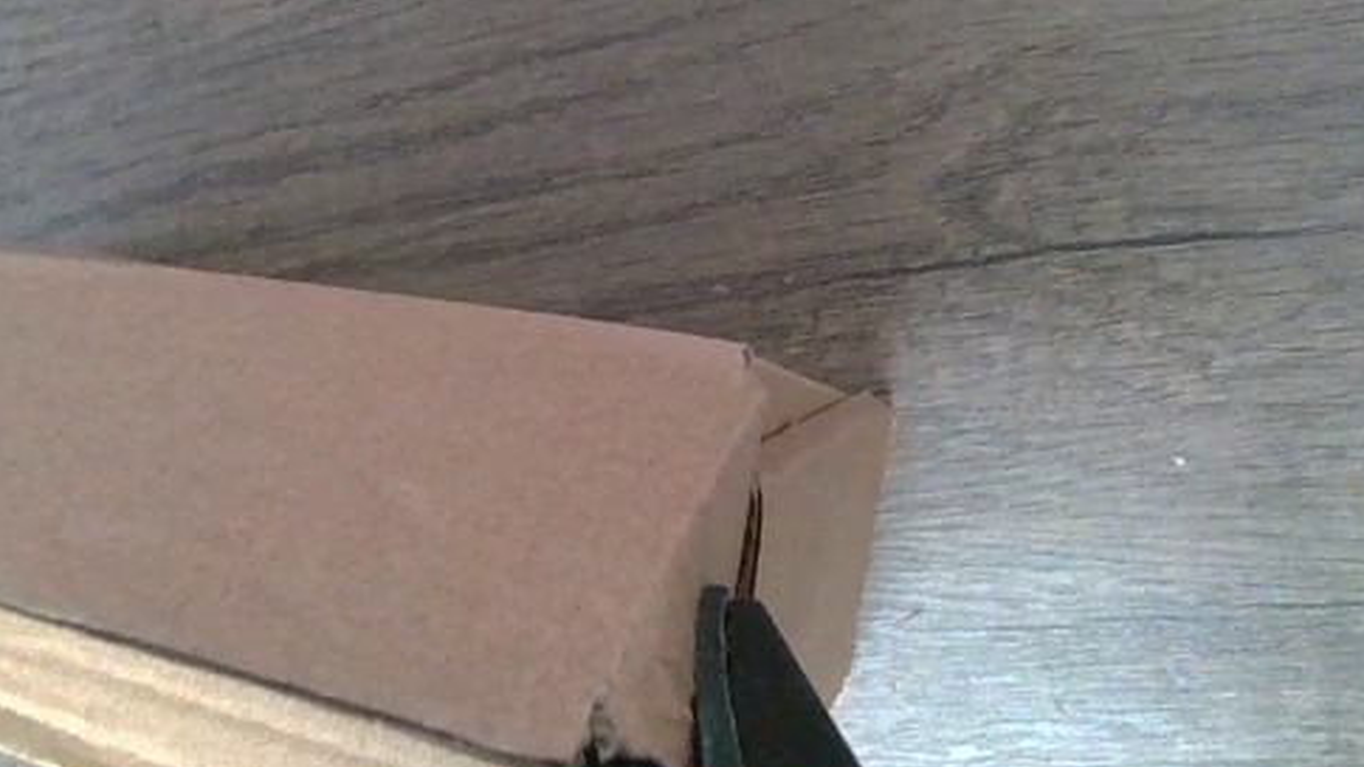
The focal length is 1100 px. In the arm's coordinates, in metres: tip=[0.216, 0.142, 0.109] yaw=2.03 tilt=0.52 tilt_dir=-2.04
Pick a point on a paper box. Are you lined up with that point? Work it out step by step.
Paper box: pixel (286, 562)
Going straight down, the gripper lands at: (866, 454)
Error right in the picture ≈ -0.021 m
Error up in the picture ≈ 0.014 m (measured parallel to the ground, though from here the point appears below the landing spot)
Picture right, in the arm's axes = (cos(yaw), sin(yaw)) = (cos(2.03), sin(2.03)) = (-0.443, 0.896)
Picture up, in the arm's axes = (-sin(yaw), cos(yaw)) = (-0.896, -0.443)
Move = error right × picture right + error up × picture up = -0.021 × (-0.443, 0.896) + 0.014 × (-0.896, -0.443) = (-0.003, -0.025) m
New position = tip + move = (0.216, 0.142) + (-0.003, -0.025) = (0.213, 0.117) m
Distance to move = √((-0.003)² + (-0.025)²) = 0.025 m
Lined up (within 0.02 m)? 0.025 ≥ 0.02, so no
